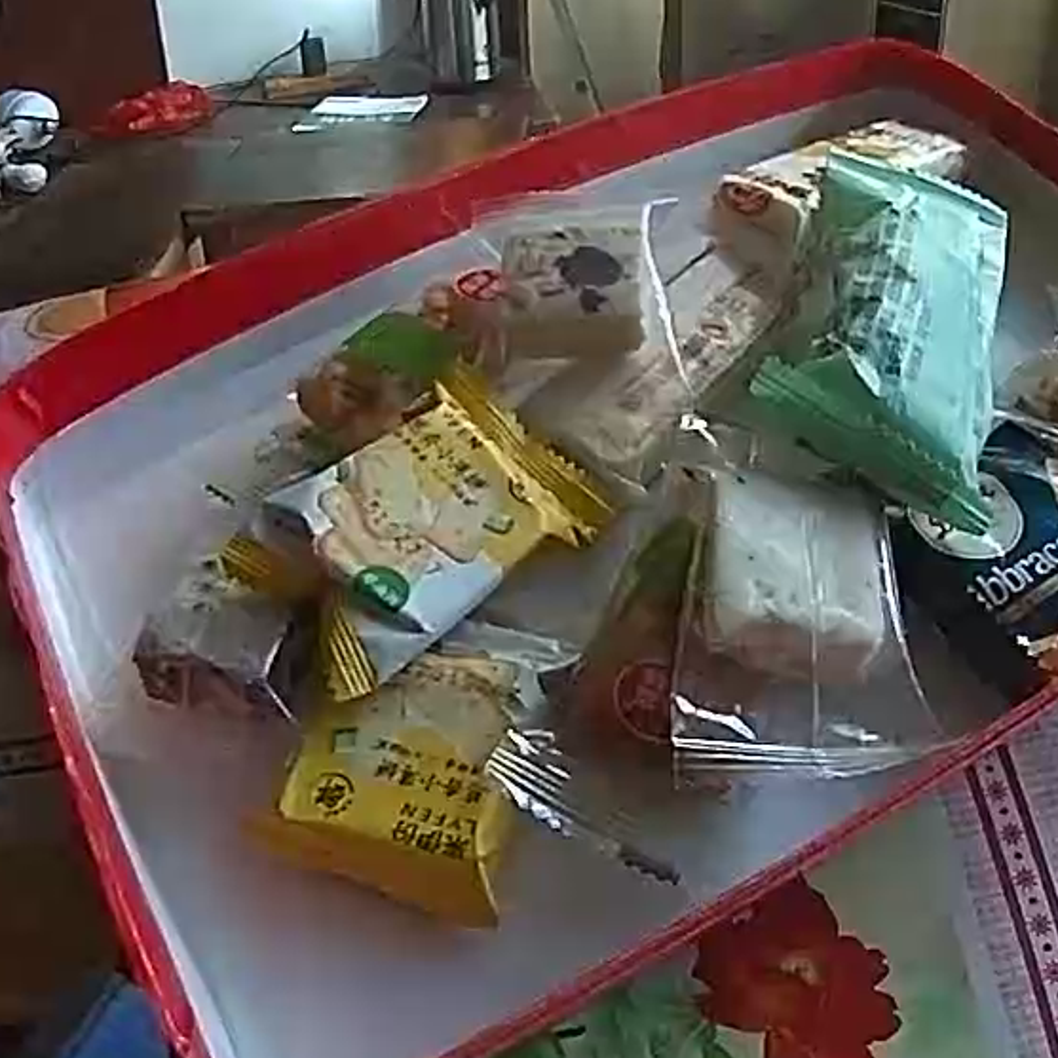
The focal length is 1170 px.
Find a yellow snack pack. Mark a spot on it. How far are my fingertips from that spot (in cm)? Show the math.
Where the fingertips would meet: at (631, 986), depth ≈ 12.9 cm
Yellow snack pack: at (384, 794), depth ≈ 20.3 cm
Ahead = object depth - fingertip depth = 20.3 - 12.9 = 7.4 cm
Right of the fingertips ≈ -4.3 cm
Down from the fingertips ≈ -1.3 cm
Total distance = sqrt(ahead^2 + right^2 + down^2) = sqrt(7.4^2 + (-4.3)^2 + (-1.3)^2) = 8.7 cm
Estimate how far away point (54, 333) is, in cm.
31.5
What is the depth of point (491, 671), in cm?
21.6
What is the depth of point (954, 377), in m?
0.219
